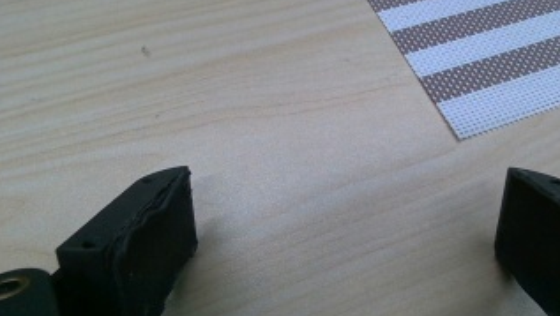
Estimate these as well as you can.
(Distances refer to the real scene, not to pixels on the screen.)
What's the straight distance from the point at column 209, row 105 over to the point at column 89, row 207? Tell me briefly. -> Around 4.7 cm, point to point.
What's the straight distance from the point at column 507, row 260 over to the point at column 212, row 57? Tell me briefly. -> Around 11.2 cm, point to point.
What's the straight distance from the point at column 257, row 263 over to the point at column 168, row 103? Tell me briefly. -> Around 6.2 cm, point to point.
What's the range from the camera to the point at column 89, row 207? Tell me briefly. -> Maybe 11.4 cm.
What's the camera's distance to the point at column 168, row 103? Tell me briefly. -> Somewhere near 13.0 cm.
